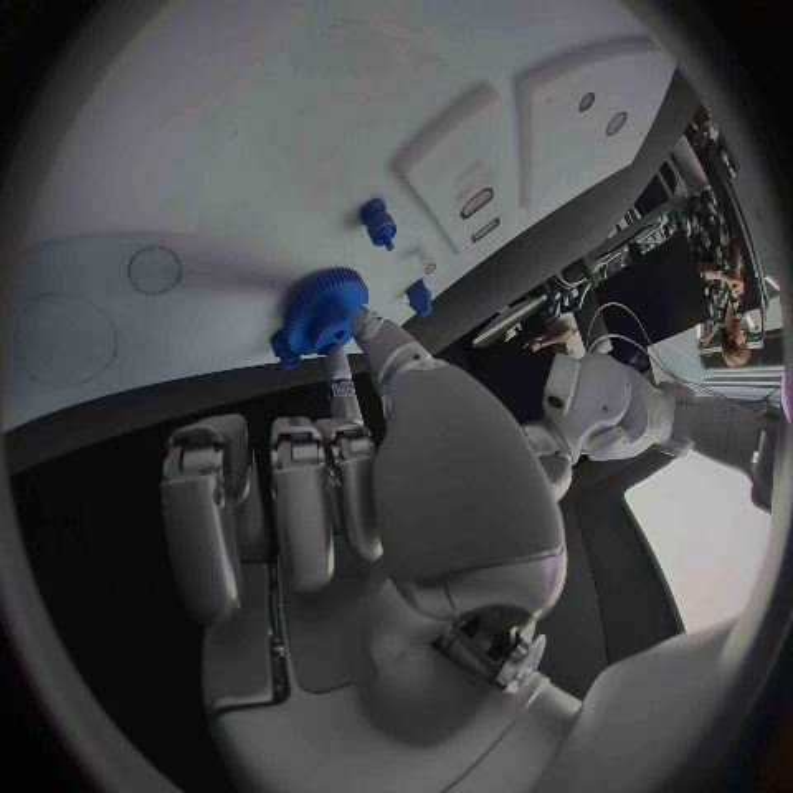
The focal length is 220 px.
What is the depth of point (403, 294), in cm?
20.5
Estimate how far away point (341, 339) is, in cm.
15.0
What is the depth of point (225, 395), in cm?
18.8
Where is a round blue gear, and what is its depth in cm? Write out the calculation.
Position in the image: (321, 314)
Opposite edges: (304, 354), (343, 268)
Size in the image = √((343 − 304)² + (354 − 268)²) = 94 px
Physical size ≈ 5.9 cm
Depth = focal length × physical size / size in the image = 220 × 5.9 / 94 = 13.8 cm
